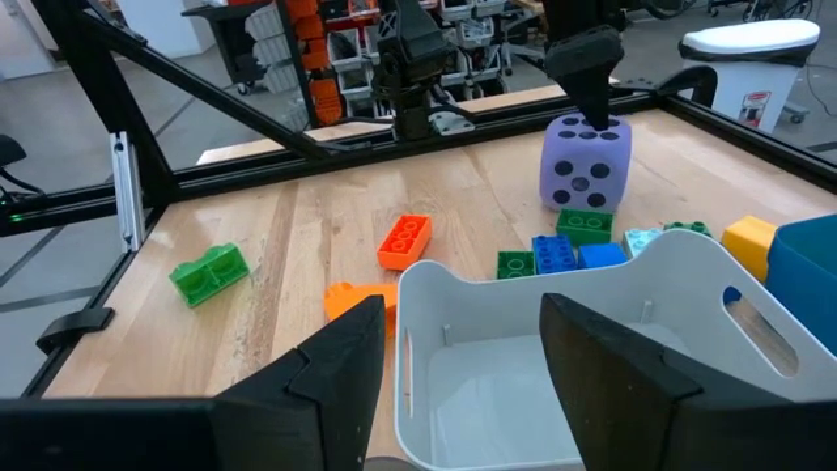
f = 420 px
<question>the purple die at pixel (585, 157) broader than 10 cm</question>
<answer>Nope.</answer>
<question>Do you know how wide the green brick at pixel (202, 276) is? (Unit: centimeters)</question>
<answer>About 4 cm across.</answer>
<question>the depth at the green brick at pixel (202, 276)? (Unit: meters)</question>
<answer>I'd estimate 0.39 m.</answer>
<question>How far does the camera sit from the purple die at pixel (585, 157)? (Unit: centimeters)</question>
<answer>That's 38 cm.</answer>
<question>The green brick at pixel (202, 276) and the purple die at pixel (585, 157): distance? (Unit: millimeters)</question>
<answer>It's about 371 mm.</answer>
